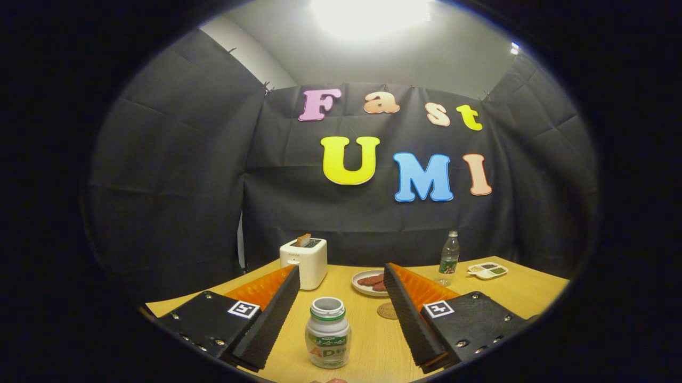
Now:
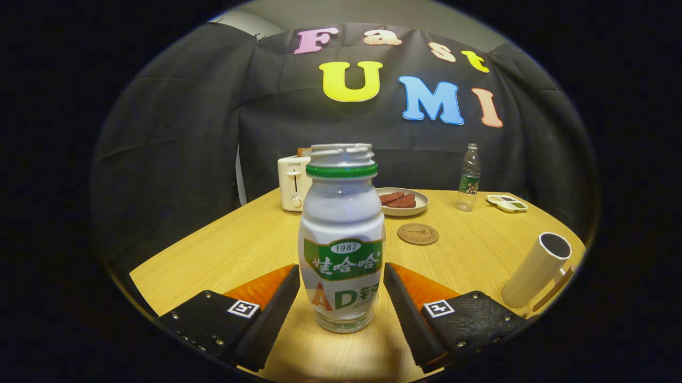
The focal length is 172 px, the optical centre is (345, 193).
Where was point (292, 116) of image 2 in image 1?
[293, 193]
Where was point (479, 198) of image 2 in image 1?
[461, 270]
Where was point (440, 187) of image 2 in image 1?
[425, 263]
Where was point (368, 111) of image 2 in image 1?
[364, 193]
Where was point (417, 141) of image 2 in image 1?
[408, 221]
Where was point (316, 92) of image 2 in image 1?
[316, 171]
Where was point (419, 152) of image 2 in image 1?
[409, 232]
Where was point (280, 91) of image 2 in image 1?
[283, 165]
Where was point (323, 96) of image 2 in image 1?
[323, 176]
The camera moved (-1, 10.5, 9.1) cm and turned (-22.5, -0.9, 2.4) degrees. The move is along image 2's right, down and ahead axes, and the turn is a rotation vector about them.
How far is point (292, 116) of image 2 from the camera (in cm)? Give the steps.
Match in image 1: (293, 193)
Lens distortion: too large to triangulate
Depth by eye ≈ 73.3 cm
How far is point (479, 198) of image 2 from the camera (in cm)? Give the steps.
Match in image 1: (461, 270)
Lens distortion: too large to triangulate
Depth by eye ≈ 49.8 cm
